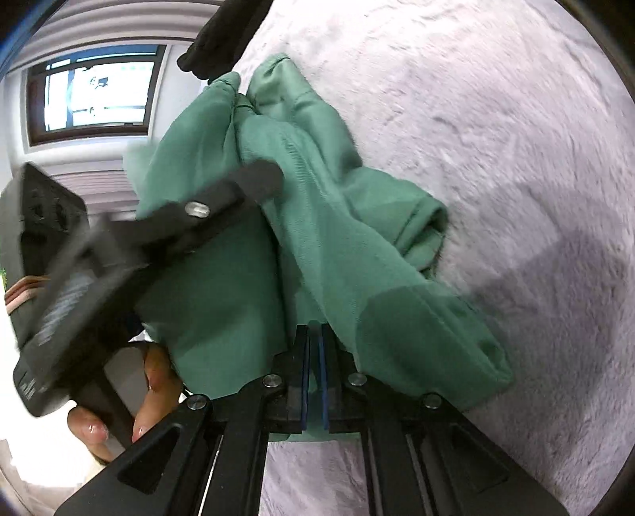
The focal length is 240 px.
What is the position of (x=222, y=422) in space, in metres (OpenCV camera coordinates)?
(-0.027, 0.046, 0.060)

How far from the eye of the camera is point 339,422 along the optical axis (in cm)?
6.2

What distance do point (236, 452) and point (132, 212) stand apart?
241.7cm

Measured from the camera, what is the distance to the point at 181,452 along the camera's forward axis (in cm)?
4.2

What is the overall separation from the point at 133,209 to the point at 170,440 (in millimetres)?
2376

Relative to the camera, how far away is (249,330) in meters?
0.109

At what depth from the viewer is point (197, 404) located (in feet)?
0.204

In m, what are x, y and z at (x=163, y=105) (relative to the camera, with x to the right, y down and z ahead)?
(-1.080, -1.210, 1.238)

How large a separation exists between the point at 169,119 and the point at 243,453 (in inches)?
80.26

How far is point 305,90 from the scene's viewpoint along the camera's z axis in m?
0.126

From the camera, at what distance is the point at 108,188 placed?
1435 mm

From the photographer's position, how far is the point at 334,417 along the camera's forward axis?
0.062m

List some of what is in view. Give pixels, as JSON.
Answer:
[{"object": "window", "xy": [95, 95]}, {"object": "bed cover", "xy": [495, 118]}, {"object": "green garment", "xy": [326, 222]}]

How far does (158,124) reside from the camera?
4.372 feet
